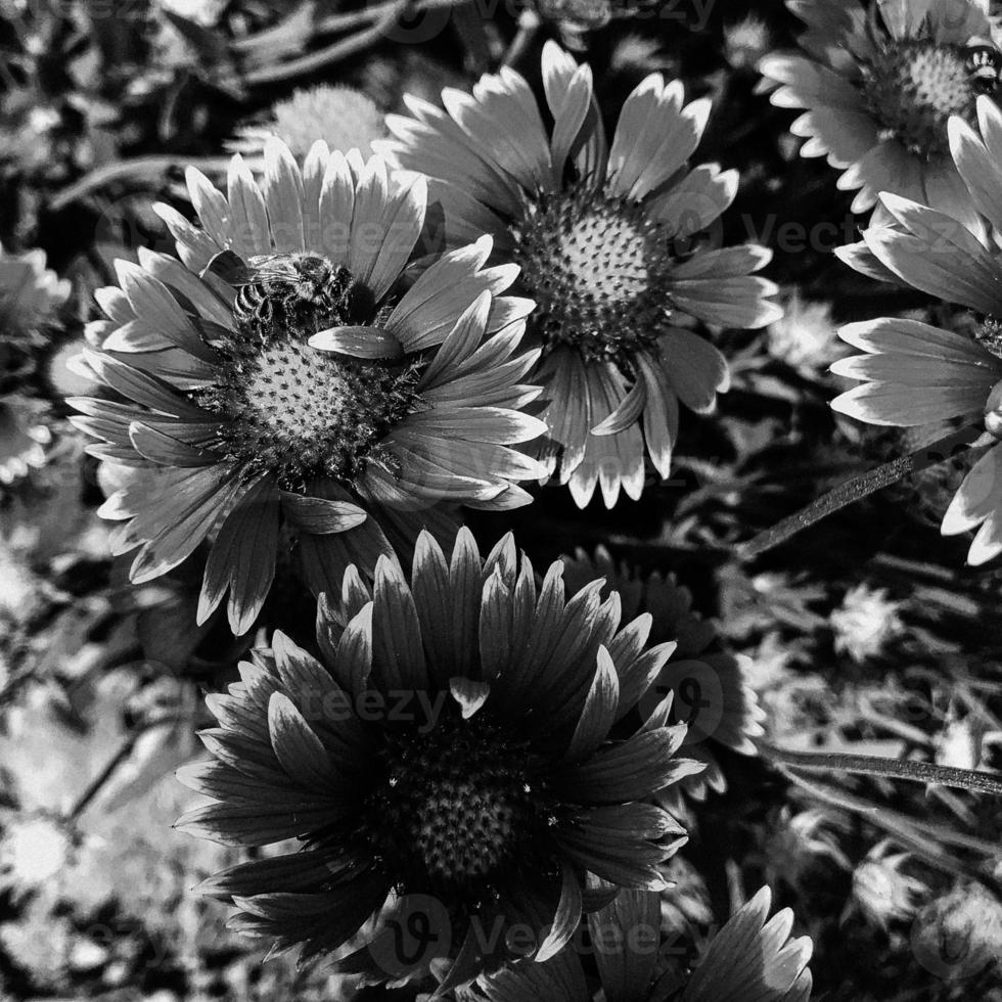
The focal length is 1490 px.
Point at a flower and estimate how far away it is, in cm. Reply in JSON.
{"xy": [441, 766], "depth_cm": 19.0}
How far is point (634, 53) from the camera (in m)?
0.256
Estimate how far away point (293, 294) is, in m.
0.187
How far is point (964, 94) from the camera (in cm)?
21.5
